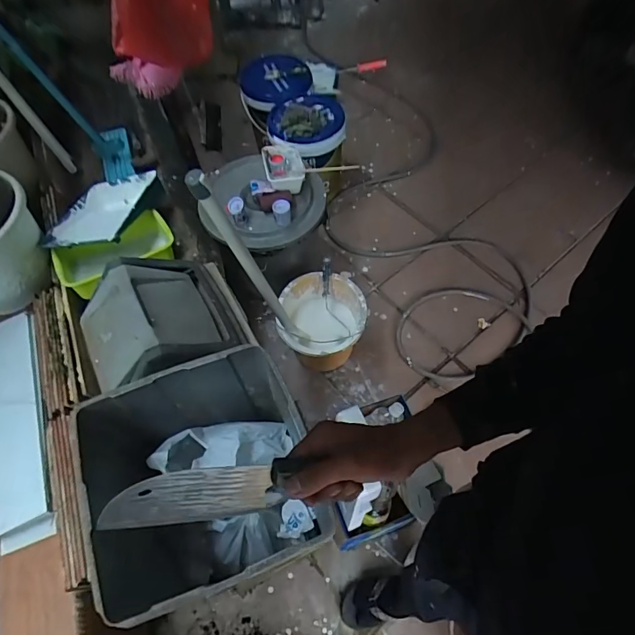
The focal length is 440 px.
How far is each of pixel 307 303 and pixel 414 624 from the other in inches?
37.74

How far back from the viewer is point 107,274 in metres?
0.897

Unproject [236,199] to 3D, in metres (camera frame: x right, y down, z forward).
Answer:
(-0.234, -0.340, 1.262)

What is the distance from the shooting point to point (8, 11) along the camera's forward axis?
141.0 centimetres

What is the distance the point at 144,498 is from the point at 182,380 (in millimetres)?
347

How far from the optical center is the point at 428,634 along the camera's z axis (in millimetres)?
1138

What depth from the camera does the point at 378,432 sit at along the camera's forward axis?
1.473 ft

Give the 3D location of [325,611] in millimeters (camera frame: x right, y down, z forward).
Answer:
(21, 792, 1179)

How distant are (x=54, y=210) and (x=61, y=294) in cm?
33.8

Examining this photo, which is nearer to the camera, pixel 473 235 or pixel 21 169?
pixel 21 169

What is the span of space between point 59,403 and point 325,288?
798 mm

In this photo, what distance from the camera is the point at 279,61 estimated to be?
5.494ft

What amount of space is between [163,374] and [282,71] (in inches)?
56.74

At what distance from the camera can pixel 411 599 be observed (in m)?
1.141

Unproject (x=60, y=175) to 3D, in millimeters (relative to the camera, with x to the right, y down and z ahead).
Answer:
(-896, -497, 1529)

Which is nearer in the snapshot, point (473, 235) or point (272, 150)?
point (272, 150)

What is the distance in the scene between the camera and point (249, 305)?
5.121 ft

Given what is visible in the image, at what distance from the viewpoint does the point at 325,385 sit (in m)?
1.478

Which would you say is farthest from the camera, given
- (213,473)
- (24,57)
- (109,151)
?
(109,151)

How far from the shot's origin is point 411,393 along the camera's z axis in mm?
1423

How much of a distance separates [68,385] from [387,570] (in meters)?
0.982

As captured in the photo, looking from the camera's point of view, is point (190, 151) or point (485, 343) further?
point (190, 151)

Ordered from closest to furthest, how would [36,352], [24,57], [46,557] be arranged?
[46,557]
[36,352]
[24,57]
